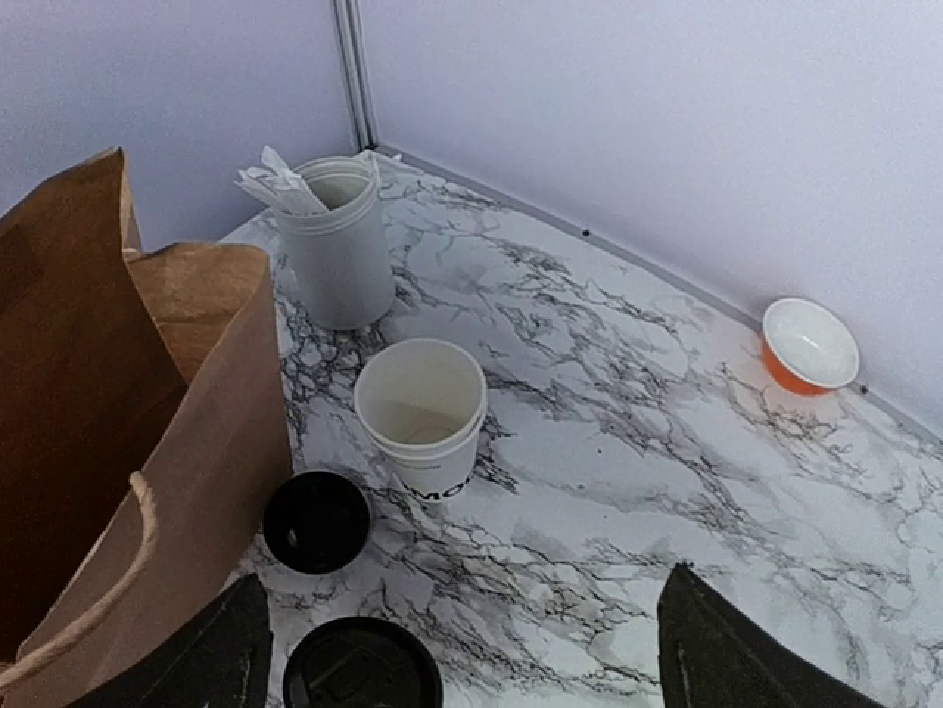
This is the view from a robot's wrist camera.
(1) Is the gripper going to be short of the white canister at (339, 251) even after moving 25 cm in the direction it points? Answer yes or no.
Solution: Yes
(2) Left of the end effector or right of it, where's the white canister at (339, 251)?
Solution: Aligning the TCP with the white canister at (339, 251) requires a shift to the left.
